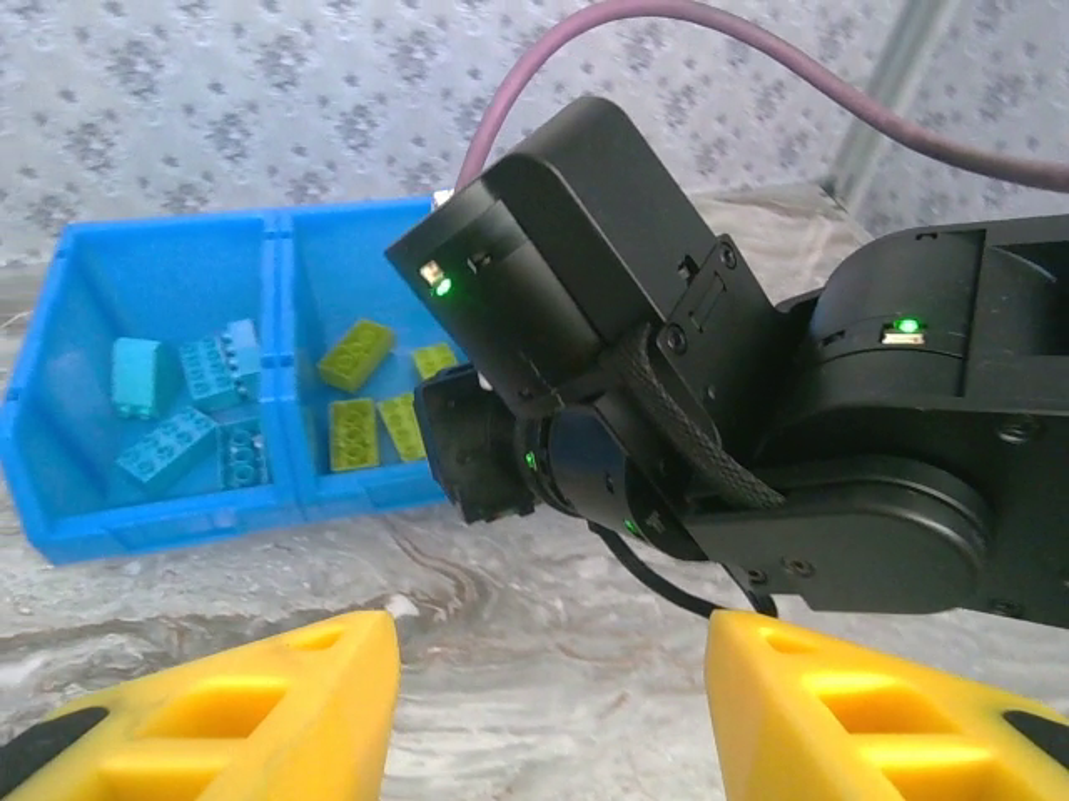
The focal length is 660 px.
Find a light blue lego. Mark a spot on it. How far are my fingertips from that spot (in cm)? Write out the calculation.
Where the fingertips would meet: pixel (551, 647), depth ≈ 9.3 cm
Light blue lego: pixel (169, 451), depth ≈ 46.0 cm
Forward = object depth − fingertip depth = 46.0 − 9.3 = 36.7 cm
Right of the fingertips ≈ -26.5 cm
Down from the fingertips ≈ 0.0 cm
Total distance = √(forward² + right² + down²) = √(36.7² + (-26.5)² + 0.0²) = 45.3 cm
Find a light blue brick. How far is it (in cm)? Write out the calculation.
Position in the image: (212, 387)
Opposite edges: (186, 382), (227, 369)
Size in pixels = √((227 − 186)² + (382 − 369)²) = 43 px
Real size ≈ 3.2 cm
Distance = focal length × real size / size in pixels = 660 × 3.2 / 43 = 49.1 cm
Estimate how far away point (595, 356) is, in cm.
16.3
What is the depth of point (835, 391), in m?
0.127
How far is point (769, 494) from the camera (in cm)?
13.5
